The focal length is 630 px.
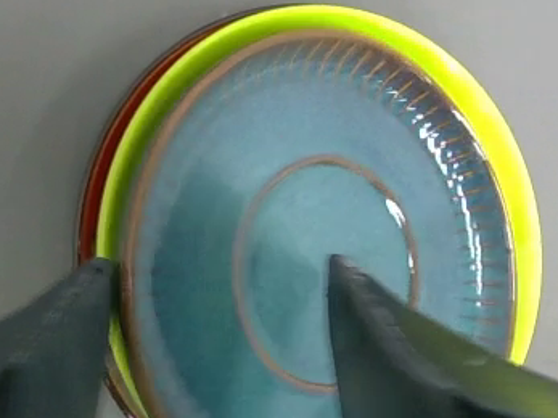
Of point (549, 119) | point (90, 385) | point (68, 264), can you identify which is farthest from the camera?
point (549, 119)

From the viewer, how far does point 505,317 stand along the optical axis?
0.701 ft

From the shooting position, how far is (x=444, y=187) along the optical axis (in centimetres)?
21.0

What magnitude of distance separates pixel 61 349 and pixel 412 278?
0.425 feet

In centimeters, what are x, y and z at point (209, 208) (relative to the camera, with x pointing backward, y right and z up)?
(-16.8, -1.9, 0.0)

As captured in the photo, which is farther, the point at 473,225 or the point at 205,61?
the point at 473,225

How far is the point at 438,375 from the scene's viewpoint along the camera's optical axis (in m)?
0.082

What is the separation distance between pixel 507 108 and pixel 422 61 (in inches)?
2.74

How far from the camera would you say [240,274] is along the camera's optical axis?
17.0cm

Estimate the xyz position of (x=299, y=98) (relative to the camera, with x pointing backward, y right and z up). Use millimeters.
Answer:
(-185, 6, 32)

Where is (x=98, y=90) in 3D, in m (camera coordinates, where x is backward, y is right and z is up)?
(-0.193, -0.057, 0.037)

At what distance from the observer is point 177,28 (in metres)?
0.205

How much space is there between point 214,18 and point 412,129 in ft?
0.246

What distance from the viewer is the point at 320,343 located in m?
0.183

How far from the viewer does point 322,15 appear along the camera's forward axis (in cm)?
19.1

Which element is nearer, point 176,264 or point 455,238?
point 176,264

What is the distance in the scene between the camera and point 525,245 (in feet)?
0.720

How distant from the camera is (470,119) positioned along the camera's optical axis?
0.210 metres

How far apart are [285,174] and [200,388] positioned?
0.064 meters

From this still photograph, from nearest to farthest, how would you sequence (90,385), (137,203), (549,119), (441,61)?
(90,385), (137,203), (441,61), (549,119)

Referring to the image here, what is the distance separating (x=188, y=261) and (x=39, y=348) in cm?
7.5

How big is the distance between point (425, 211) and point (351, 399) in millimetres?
96
